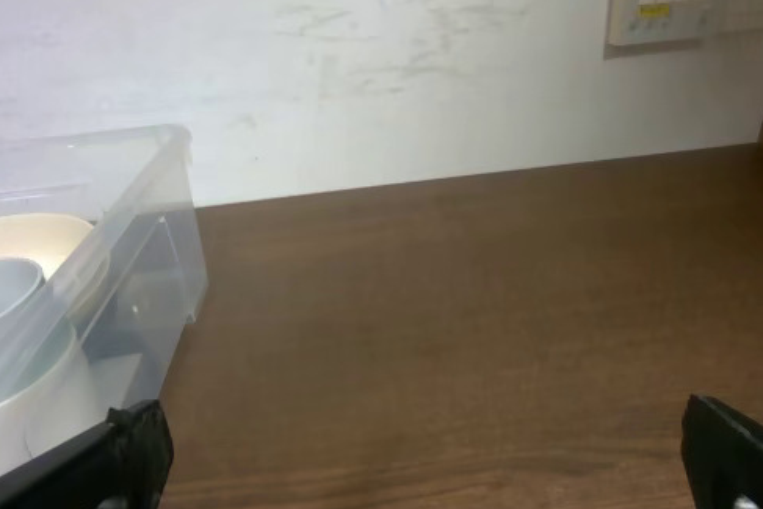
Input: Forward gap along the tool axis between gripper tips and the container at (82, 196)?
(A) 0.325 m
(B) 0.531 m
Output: (A) 0.325 m
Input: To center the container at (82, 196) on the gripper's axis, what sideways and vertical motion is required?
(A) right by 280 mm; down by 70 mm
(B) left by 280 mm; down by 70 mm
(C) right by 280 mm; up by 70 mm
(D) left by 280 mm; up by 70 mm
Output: (B) left by 280 mm; down by 70 mm
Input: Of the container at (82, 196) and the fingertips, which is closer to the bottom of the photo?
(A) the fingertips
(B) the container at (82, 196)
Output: (A) the fingertips
